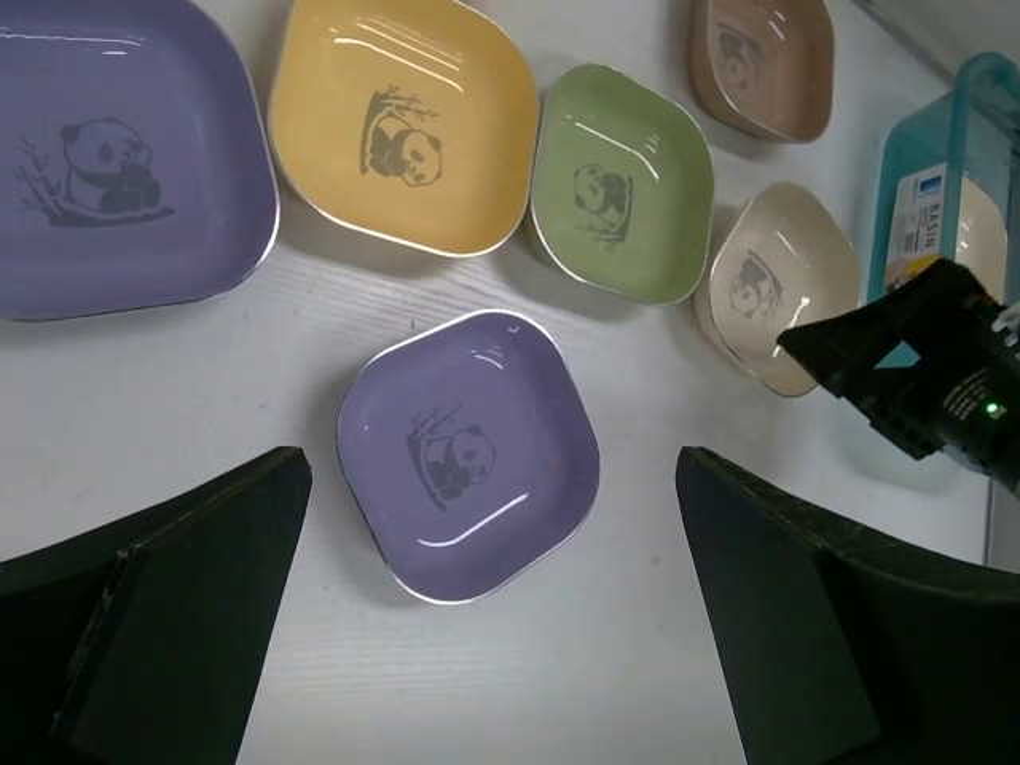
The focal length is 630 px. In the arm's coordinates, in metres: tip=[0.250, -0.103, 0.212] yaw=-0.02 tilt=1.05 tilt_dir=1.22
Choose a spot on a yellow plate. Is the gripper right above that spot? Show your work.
Yellow plate: at (405, 107)
Spot straight below the gripper: (316, 449)
Offset right in the picture ≈ 0.044 m
Offset up in the picture ≈ 0.194 m
Picture right, in the arm's axes = (cos(yaw), sin(yaw)) = (cos(-0.02), sin(-0.02)) = (1.000, -0.020)
Picture up, in the arm's axes = (-sin(yaw), cos(yaw)) = (0.020, 1.000)
Move = offset right × picture right + offset up × picture up = 0.044 × (1.000, -0.020) + 0.194 × (0.020, 1.000) = (0.048, 0.193) m
Target = tip + move = (0.250, -0.103) + (0.048, 0.193) = (0.298, 0.090) m
Length of the move = √(0.048² + 0.193²) = 0.199 m
Lined up (within 0.02 m)? 0.199 ≥ 0.02, so no
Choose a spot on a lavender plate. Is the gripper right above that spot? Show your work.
Lavender plate: at (466, 439)
Spot straight below the gripper: (316, 449)
Offset right in the picture ≈ 0.085 m
Offset up in the picture ≈ 0.005 m
Picture right, in the arm's axes = (cos(yaw), sin(yaw)) = (cos(-0.02), sin(-0.02)) = (1.000, -0.020)
Picture up, in the arm's axes = (-sin(yaw), cos(yaw)) = (0.020, 1.000)
Move = offset right × picture right + offset up × picture up = 0.085 × (1.000, -0.020) + 0.005 × (0.020, 1.000) = (0.085, 0.003) m
Target = tip + move = (0.250, -0.103) + (0.085, 0.003) = (0.335, -0.100) m
Length of the move = √(0.085² + 0.003²) = 0.085 m
Lined up (within 0.02 m)? 0.085 ≥ 0.02, so no
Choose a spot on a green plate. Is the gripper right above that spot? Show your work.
Green plate: at (625, 182)
Spot straight below the gripper: (316, 449)
Offset right in the picture ≈ 0.205 m
Offset up in the picture ≈ 0.182 m
Picture right, in the arm's axes = (cos(yaw), sin(yaw)) = (cos(-0.02), sin(-0.02)) = (1.000, -0.020)
Picture up, in the arm's axes = (-sin(yaw), cos(yaw)) = (0.020, 1.000)
Move = offset right × picture right + offset up × picture up = 0.205 × (1.000, -0.020) + 0.182 × (0.020, 1.000) = (0.209, 0.178) m
Target = tip + move = (0.250, -0.103) + (0.209, 0.178) = (0.459, 0.075) m
Length of the move = √(0.209² + 0.178²) = 0.275 m
Lined up (within 0.02 m)? 0.275 ≥ 0.02, so no
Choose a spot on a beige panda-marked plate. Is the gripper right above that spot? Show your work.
Beige panda-marked plate: at (784, 271)
Spot straight below the gripper: (316, 449)
Offset right in the picture ≈ 0.376 m
Offset up in the picture ≈ 0.141 m
Picture right, in the arm's axes = (cos(yaw), sin(yaw)) = (cos(-0.02), sin(-0.02)) = (1.000, -0.020)
Picture up, in the arm's axes = (-sin(yaw), cos(yaw)) = (0.020, 1.000)
Move = offset right × picture right + offset up × picture up = 0.376 × (1.000, -0.020) + 0.141 × (0.020, 1.000) = (0.379, 0.133) m
Target = tip + move = (0.250, -0.103) + (0.379, 0.133) = (0.629, 0.030) m
Length of the move = √(0.379² + 0.133²) = 0.402 m
Lined up (within 0.02 m)? 0.402 ≥ 0.02, so no
